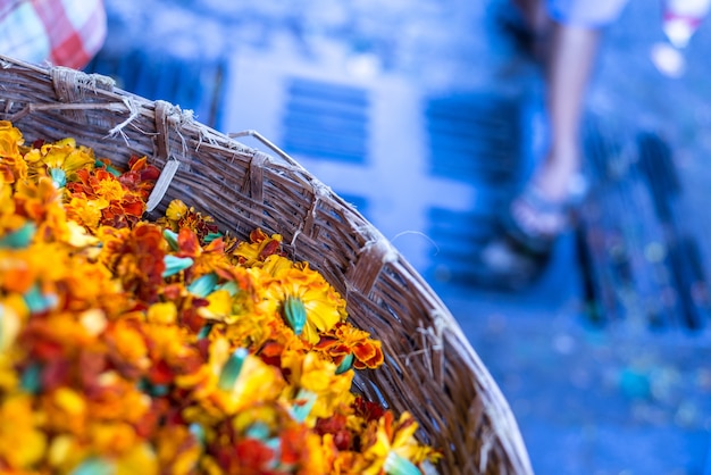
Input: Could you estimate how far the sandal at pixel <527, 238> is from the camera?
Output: 1615 millimetres, roughly.
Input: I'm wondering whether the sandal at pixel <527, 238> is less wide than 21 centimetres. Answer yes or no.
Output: yes
